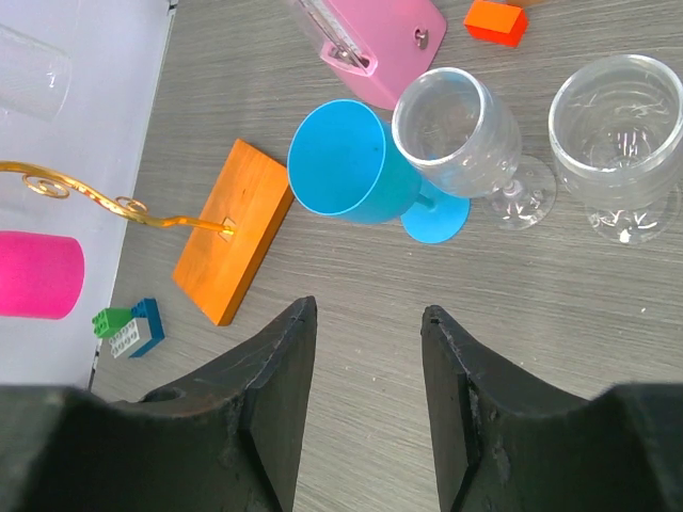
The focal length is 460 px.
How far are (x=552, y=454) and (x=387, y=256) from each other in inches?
16.91

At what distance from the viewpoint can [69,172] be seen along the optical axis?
0.77 metres

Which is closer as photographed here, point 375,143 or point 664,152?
point 664,152

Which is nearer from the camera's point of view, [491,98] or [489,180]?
[491,98]

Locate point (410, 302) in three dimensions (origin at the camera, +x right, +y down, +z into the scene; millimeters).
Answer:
(68, 46, 452)

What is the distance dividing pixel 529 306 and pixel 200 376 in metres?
0.35

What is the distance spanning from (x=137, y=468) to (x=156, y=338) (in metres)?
0.67

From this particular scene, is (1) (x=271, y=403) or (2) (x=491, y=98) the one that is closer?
(1) (x=271, y=403)

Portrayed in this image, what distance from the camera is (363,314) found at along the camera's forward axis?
482 millimetres

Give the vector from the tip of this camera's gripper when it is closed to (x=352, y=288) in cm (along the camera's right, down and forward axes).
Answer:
(0.4, 1.7, 34.6)

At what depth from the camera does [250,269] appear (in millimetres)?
571

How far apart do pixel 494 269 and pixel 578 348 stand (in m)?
0.10

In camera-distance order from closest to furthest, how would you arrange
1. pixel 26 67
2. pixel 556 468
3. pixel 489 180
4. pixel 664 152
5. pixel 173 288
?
pixel 556 468 → pixel 664 152 → pixel 489 180 → pixel 26 67 → pixel 173 288

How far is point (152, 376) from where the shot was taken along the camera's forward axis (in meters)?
0.68

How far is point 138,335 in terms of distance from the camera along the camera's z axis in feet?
2.12

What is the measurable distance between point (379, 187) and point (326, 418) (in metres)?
0.29

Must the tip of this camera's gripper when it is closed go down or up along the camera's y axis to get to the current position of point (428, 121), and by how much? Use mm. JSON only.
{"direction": "up", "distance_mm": 102}

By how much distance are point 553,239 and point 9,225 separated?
2.459 ft

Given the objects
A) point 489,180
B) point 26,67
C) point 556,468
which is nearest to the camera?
point 556,468

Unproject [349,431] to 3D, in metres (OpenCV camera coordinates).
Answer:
(0.009, 0.180, 0.472)

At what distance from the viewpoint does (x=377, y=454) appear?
45.0cm

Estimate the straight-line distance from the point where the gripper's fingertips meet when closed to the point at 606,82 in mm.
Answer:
175

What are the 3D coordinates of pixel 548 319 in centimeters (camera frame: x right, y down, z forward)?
(17.3, 5.3, 37.4)

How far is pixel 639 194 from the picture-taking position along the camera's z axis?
0.736 feet

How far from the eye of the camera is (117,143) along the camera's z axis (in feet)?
2.70

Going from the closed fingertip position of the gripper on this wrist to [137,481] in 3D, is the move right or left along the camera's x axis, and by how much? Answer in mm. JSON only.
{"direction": "left", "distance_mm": 28}

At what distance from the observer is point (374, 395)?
461mm
